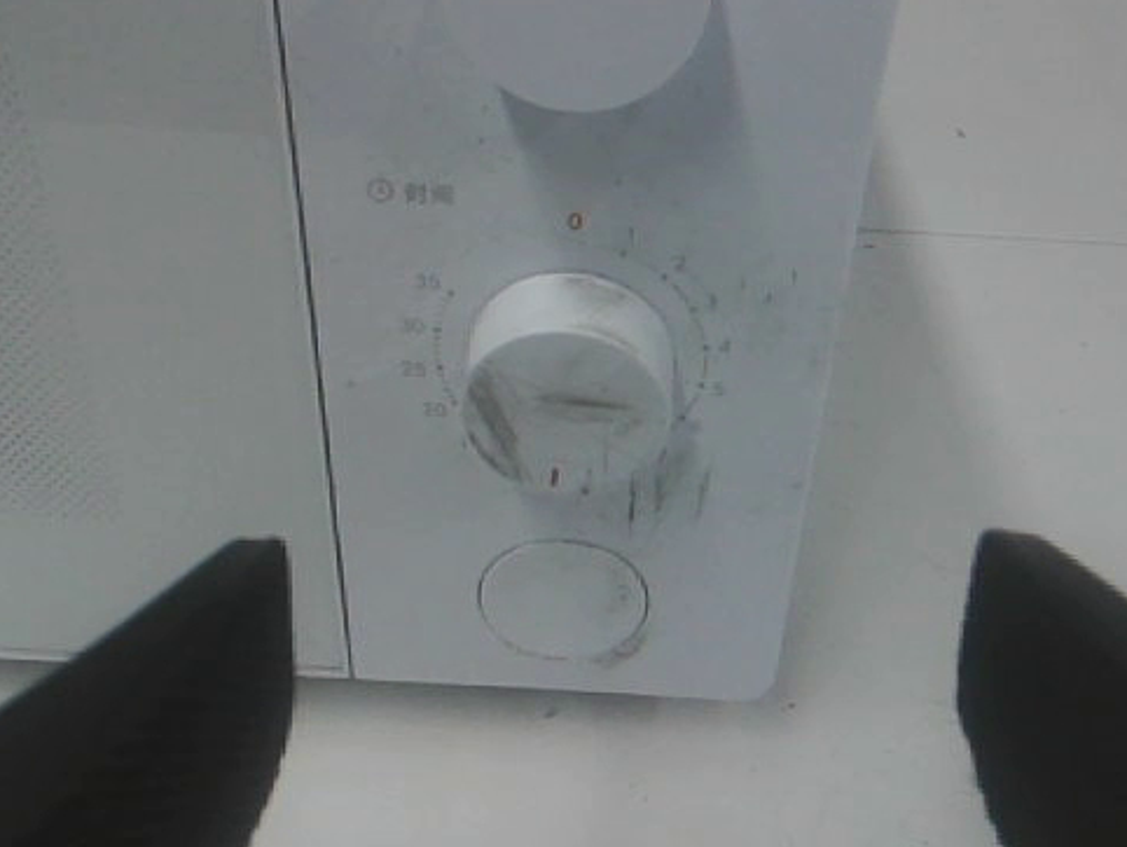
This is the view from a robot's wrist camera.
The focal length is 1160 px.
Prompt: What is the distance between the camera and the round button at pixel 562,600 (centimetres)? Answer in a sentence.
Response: Its depth is about 24.6 cm.

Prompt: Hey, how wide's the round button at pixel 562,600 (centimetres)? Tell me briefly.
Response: 3.5 cm, roughly.

